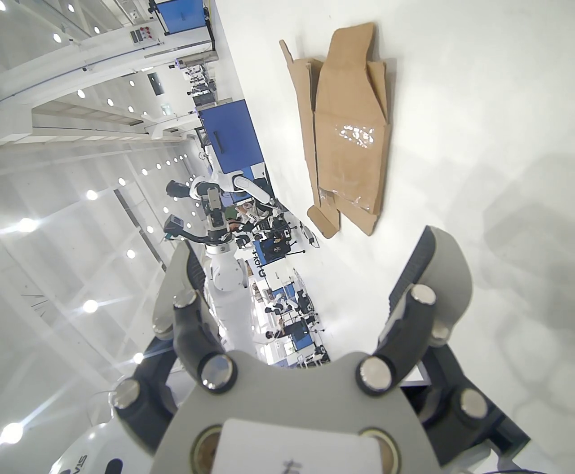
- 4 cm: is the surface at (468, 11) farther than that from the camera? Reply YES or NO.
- YES
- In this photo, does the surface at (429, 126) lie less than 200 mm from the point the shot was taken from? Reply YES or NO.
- YES
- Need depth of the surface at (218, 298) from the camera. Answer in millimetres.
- The surface at (218, 298) sits about 576 mm away.
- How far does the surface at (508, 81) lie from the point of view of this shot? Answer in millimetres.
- Somewhere near 82 mm.
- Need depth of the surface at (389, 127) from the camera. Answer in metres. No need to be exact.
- Around 0.15 m.
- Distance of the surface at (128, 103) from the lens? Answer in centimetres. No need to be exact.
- Roughly 505 cm from the viewpoint.
